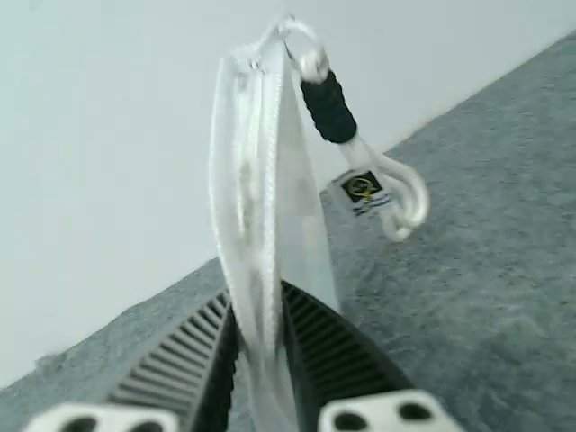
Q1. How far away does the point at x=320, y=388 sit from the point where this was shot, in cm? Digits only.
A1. 8

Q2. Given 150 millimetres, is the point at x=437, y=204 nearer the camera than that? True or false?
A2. false

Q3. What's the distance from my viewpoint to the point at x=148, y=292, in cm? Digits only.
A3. 51

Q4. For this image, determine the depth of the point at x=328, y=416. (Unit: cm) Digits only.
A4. 7

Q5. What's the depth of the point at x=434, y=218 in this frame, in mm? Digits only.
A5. 329

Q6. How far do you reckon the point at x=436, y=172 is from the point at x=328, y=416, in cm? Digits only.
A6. 33

